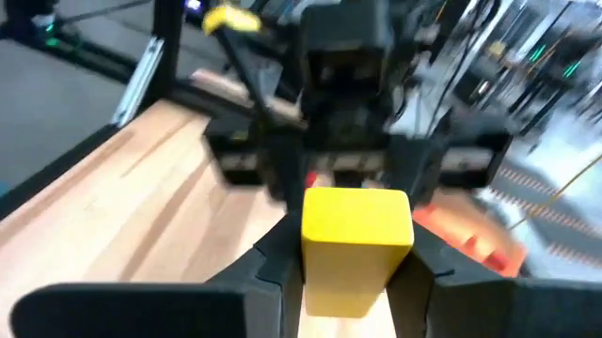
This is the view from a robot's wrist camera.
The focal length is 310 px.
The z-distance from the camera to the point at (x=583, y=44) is 378 cm.
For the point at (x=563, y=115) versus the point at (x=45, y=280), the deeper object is the point at (x=563, y=115).
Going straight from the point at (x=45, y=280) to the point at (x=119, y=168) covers 17 cm.
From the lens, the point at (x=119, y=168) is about 41 cm away.
